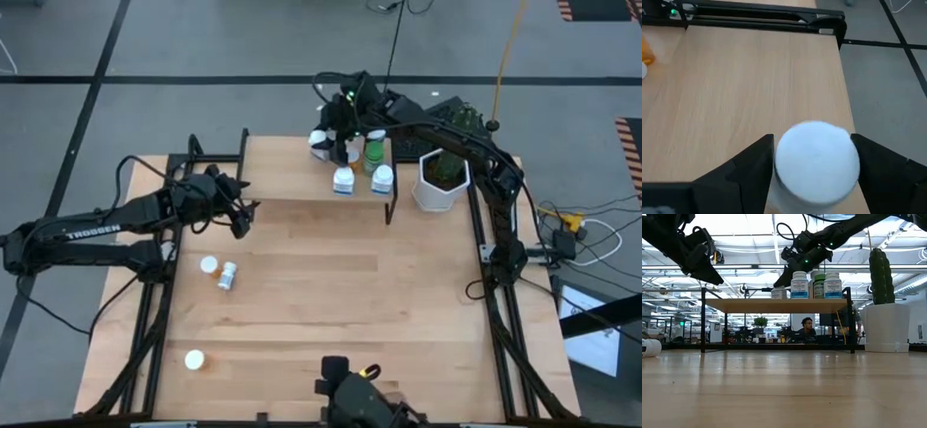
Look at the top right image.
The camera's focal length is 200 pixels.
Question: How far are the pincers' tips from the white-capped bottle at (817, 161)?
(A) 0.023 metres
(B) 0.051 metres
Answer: A

